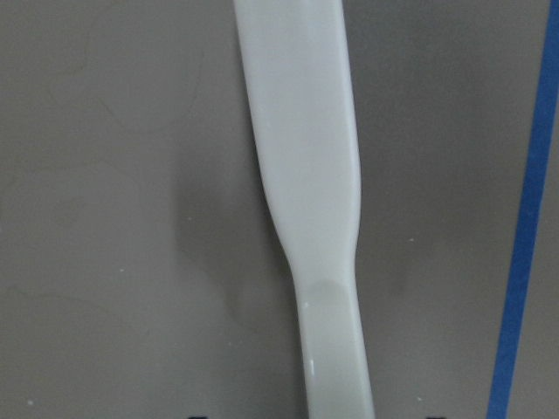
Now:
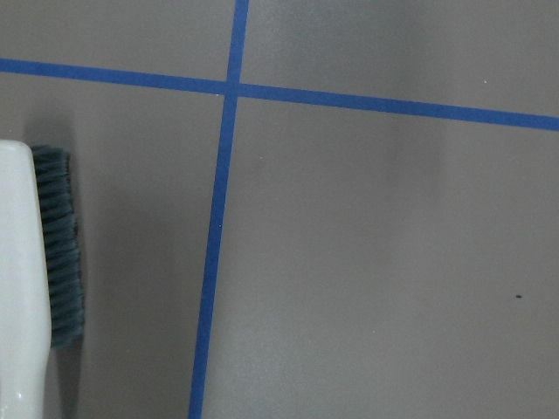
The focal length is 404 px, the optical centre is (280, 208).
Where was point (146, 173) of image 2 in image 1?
out of view
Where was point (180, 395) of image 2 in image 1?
[488, 304]
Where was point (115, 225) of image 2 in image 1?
[392, 47]
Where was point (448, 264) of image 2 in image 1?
out of view
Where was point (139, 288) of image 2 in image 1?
[428, 145]
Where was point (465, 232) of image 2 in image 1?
out of view
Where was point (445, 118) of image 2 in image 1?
out of view
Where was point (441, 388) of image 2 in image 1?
out of view
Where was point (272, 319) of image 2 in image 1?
out of view
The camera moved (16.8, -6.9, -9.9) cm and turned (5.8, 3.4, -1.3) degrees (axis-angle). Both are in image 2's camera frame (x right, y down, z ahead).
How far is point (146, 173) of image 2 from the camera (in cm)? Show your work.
Match in image 1: out of view, so can't triangulate
Depth ≈ 30.4 cm
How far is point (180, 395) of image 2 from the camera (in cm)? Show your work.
Match in image 1: (488, 304)
Lens distortion: small
Corrected for the turn = (488, 304) rotated by (-5.8, -3.4, 1.3) degrees = (462, 350)
Parallax in x = 462 − 180 = 282 px
Pixels from centre = 462 − 280 = 182 px
Depth = (focal length × move right − pixels from centre × move ahead) / parallax = (404 × 16.8 − 182 × (-9.9)) / 282 = (6787.2 − (-1801.8)) / 282 = 8589 / 282 = 30.5 cm
